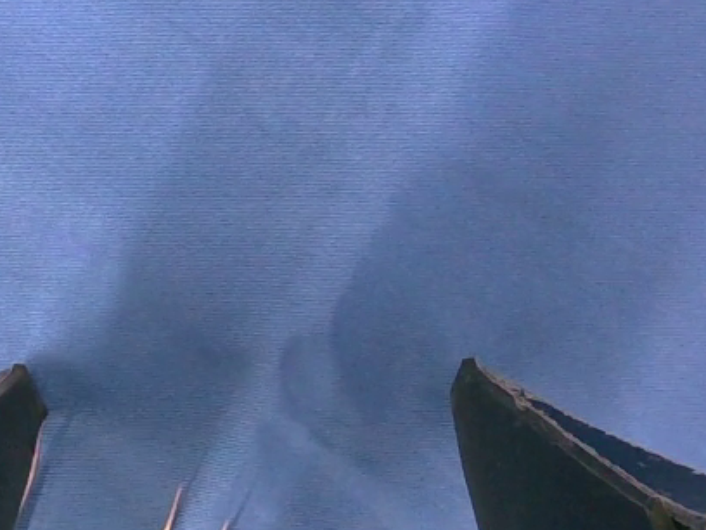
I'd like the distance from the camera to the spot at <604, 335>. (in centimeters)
About 16.0 centimeters
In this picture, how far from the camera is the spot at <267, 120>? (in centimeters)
About 14.1 centimeters
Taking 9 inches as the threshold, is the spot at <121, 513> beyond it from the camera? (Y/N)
N
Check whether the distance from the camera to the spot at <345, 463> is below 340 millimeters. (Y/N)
Y
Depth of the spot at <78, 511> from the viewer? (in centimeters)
About 14.8 centimeters
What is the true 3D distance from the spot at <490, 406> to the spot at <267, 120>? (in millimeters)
About 65 millimeters
